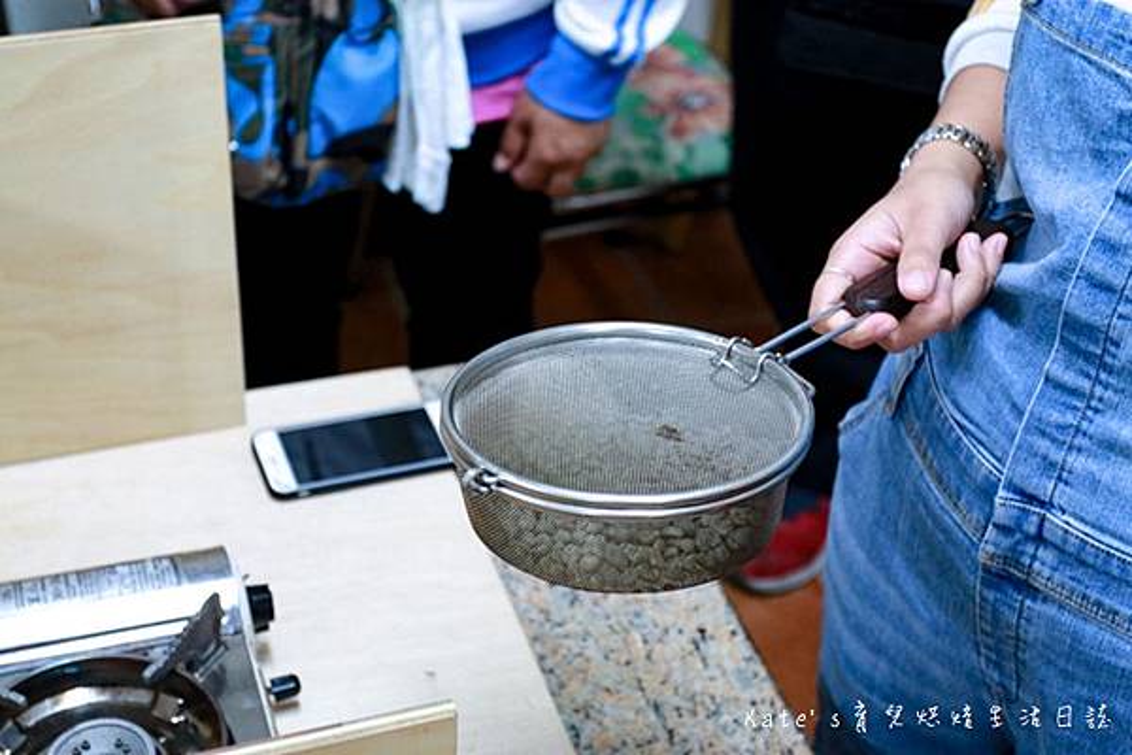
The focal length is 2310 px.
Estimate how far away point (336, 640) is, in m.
1.29
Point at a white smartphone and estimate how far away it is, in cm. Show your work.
Position in the image: (348, 452)
Edge pixels: (259, 465), (438, 438)
Size in the image = sqrt((438 - 259)^2 + (465 - 438)^2) = 181 px
Actual size: about 11.2 cm
Depth = focal length * actual size / size in the image = 2310 * 11.2 / 181 = 142.9 cm
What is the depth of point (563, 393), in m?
1.17
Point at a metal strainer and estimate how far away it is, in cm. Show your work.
Position in the image: (638, 442)
Edge pixels: (468, 499), (1012, 233)
Size in the image = sqrt((1012 - 468)^2 + (499 - 233)^2) = 606 px
Actual size: about 29.9 cm
Depth = focal length * actual size / size in the image = 2310 * 29.9 / 606 = 114.0 cm
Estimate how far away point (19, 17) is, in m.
1.32
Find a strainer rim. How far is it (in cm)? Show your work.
Position in the image: (617, 499)
Edge pixels: (444, 404), (810, 438)
Size in the image = sqrt((810 - 444)^2 + (438 - 404)^2) = 368 px
Actual size: about 17.8 cm
Depth = focal length * actual size / size in the image = 2310 * 17.8 / 368 = 111.7 cm
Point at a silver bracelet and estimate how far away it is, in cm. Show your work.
Position in the image: (965, 144)
Edge pixels: (921, 134), (997, 172)
Size in the image = sqrt((997 - 921)^2 + (172 - 134)^2) = 85 px
Actual size: about 4.6 cm
Depth = focal length * actual size / size in the image = 2310 * 4.6 / 85 = 125.0 cm
